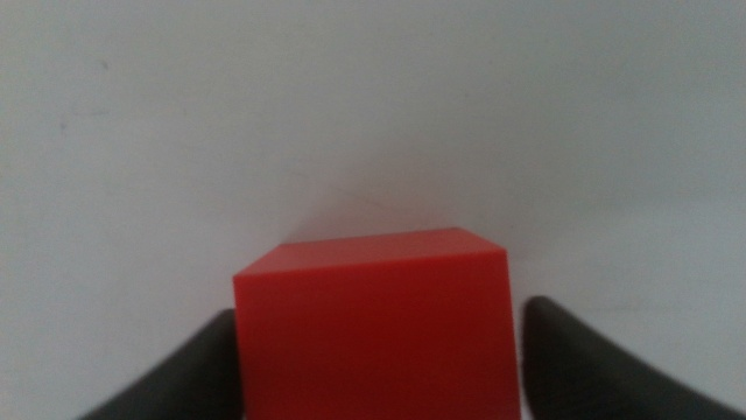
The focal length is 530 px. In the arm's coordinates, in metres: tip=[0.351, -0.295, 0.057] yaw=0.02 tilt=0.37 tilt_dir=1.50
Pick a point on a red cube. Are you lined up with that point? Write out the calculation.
Red cube: pixel (374, 314)
Spot straight below the gripper: (395, 339)
Offset right in the image ~ -0.005 m
Offset up in the image ~ 0.009 m
Image right, in the arm's axes = (cos(yaw), sin(yaw)) = (cos(0.02), sin(0.02)) = (1.000, 0.020)
Image up, in the arm's axes = (-sin(yaw), cos(yaw)) = (-0.020, 1.000)
Move = offset right * image right + offset up * image up = -0.005 * (1.000, 0.020) + 0.009 * (-0.020, 1.000) = (-0.005, 0.009) m
Target = tip + move = (0.351, -0.295) + (-0.005, 0.009) = (0.346, -0.286) m
Distance to move = sqrt((-0.005)**2 + 0.009**2) = 0.010 m
Lined up (within 0.02 m)? 0.010 < 0.02, so yes
